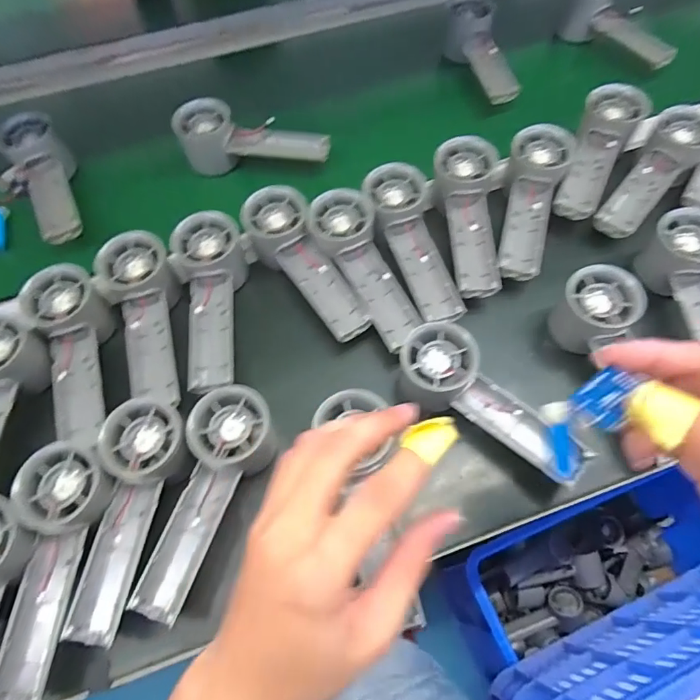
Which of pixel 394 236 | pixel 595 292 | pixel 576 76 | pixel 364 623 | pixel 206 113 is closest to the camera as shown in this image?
pixel 364 623

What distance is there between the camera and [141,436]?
0.35 m

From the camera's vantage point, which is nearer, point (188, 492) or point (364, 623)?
point (364, 623)

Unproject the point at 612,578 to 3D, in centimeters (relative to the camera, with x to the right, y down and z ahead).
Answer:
(45.6, 39.7, 81.8)

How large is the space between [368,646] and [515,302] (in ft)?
1.08

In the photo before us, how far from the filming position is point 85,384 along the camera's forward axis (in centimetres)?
38.8

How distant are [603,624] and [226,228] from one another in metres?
0.71

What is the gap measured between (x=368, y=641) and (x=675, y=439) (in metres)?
0.15

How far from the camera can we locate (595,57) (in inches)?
24.36

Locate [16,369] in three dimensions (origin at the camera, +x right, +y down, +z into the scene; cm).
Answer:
(-26.5, 1.5, 37.3)

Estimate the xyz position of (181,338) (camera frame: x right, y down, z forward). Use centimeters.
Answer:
(-14.2, -1.0, 39.8)

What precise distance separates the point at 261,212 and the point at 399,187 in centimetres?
13.1

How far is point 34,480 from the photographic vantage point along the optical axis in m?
0.33

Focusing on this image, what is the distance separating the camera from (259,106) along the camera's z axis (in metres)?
1.11

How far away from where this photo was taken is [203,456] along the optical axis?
33.8 cm

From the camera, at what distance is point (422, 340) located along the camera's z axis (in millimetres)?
371

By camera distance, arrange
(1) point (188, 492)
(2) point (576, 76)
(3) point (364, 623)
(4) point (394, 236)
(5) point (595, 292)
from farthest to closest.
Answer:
(2) point (576, 76) > (4) point (394, 236) > (5) point (595, 292) > (1) point (188, 492) > (3) point (364, 623)

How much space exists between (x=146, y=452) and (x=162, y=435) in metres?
0.02

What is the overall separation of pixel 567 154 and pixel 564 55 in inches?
11.11

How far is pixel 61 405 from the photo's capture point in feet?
1.23

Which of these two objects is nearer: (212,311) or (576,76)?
(212,311)

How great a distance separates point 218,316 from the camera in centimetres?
41.3

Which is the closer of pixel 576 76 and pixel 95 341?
pixel 95 341
